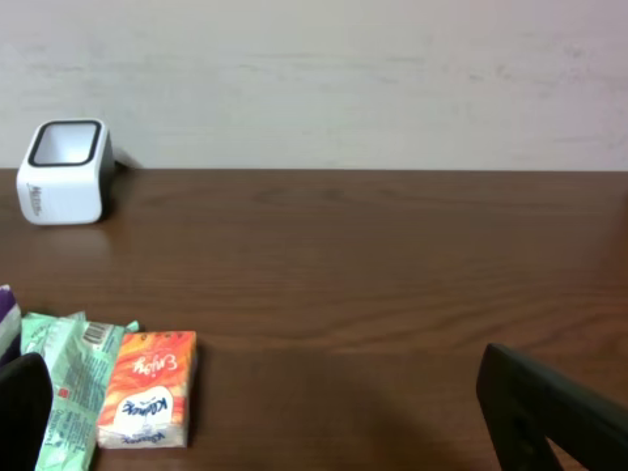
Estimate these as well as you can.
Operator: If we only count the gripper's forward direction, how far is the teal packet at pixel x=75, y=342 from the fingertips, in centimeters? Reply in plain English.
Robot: Along the tool axis, the teal packet at pixel x=75, y=342 sits beyond the tool tip by 15.3 cm.
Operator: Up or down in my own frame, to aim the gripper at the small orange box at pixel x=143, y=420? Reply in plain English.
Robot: For pointing at the small orange box at pixel x=143, y=420, the required vertical shift in the gripper frame is down.
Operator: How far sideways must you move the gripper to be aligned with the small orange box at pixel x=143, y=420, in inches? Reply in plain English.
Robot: The arm's lateral step to align the jaws with the small orange box at pixel x=143, y=420 is 2.6 in left.
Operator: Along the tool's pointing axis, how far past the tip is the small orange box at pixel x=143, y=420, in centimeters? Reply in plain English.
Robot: Projected onto the approach axis, the distance from the fingertips to the small orange box at pixel x=143, y=420 comes to 10.2 cm.
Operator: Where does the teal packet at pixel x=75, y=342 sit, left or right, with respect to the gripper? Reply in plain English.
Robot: Relative to my fingers, the teal packet at pixel x=75, y=342 is on my left.
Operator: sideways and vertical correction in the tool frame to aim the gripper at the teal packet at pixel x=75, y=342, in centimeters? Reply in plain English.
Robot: In the gripper frame, pointing the fingers straight at the teal packet at pixel x=75, y=342 calls for a shift of 12.1 cm left and 11.1 cm down.
